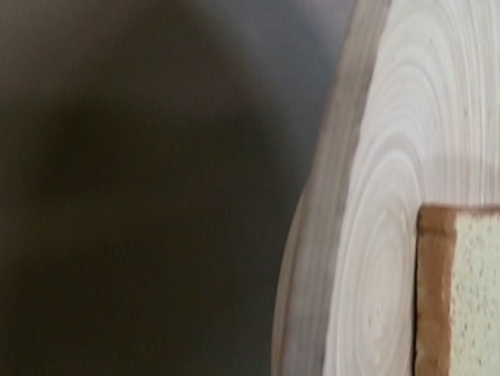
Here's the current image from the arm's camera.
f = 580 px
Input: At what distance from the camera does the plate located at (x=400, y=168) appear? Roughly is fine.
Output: about 22 cm
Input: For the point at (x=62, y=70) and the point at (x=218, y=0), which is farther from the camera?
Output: the point at (x=218, y=0)
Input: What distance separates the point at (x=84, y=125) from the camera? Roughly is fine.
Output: about 20 cm
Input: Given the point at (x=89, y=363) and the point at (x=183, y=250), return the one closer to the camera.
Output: the point at (x=89, y=363)
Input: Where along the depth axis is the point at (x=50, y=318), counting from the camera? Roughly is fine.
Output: about 19 cm
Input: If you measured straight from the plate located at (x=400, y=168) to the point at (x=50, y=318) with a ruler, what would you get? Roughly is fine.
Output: about 13 cm
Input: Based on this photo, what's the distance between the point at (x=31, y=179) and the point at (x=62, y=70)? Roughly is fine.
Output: about 3 cm
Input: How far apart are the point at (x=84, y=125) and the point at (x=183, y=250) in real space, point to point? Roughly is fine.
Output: about 7 cm
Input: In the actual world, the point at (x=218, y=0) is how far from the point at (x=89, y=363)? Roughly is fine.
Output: about 15 cm
